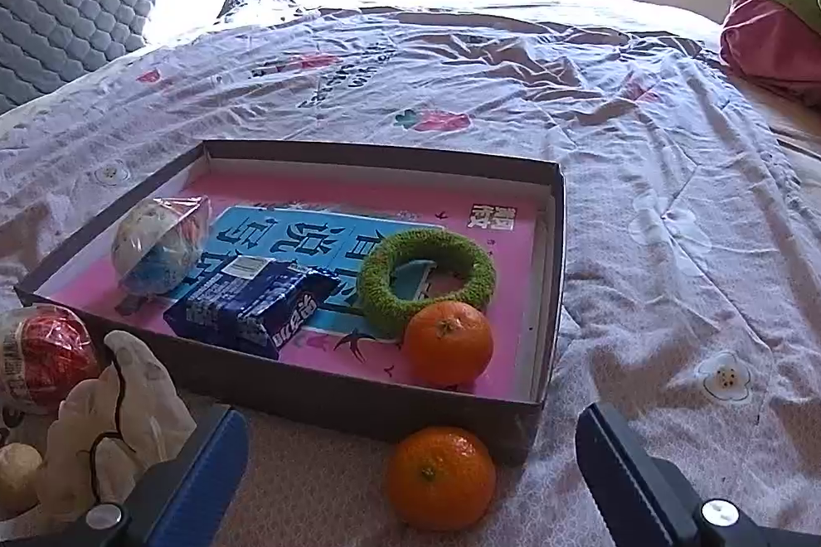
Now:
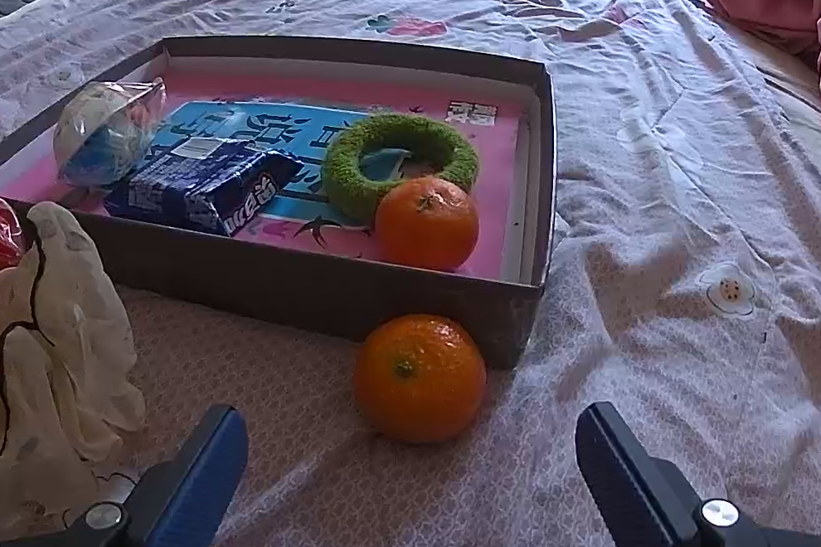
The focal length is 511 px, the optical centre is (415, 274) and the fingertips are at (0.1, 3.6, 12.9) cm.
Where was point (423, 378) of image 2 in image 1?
[441, 481]
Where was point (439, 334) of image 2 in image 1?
[455, 446]
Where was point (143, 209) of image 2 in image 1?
[200, 325]
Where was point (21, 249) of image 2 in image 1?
[93, 360]
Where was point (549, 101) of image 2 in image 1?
[562, 203]
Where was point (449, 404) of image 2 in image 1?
[464, 501]
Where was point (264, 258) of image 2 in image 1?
[309, 377]
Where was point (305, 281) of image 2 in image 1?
[344, 396]
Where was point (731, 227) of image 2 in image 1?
[732, 313]
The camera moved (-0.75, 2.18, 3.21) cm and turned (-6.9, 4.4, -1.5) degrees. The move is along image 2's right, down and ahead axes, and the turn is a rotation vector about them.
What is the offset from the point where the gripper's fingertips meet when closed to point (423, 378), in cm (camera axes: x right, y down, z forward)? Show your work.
In image 1: (441, 481)
Lens distortion: too large to triangulate
Depth ≈ 13.9 cm
Right of the camera = (x - centre x) · depth / focal length = (423 - 415) · 13.9 / 511 = 0.2 cm
Down from the camera = (y - centre y) · depth / focal length = (378 - 274) · 13.9 / 511 = 2.8 cm
From the fingertips = (right, down, depth) - fingertips = (0.2, 2.8, 13.9) - (0.1, 3.6, 12.9) = (0.1, -0.8, 1.0) cm
Would the fingertips close on that exact spot? maybe
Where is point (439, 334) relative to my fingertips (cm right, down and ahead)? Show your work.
In image 1: (455, 446)
Lens distortion: too large to triangulate
Depth ≈ 14.6 cm
Right of the camera = (x - centre x) · depth / focal length = (439 - 415) · 14.6 / 511 = 0.7 cm
Down from the camera = (y - centre y) · depth / focal length = (334 - 274) · 14.6 / 511 = 1.7 cm
From the fingertips = (right, down, depth) - fingertips = (0.7, 1.7, 14.6) - (0.1, 3.6, 12.9) = (0.6, -1.9, 1.7) cm
Would the fingertips close on that exact spot? no
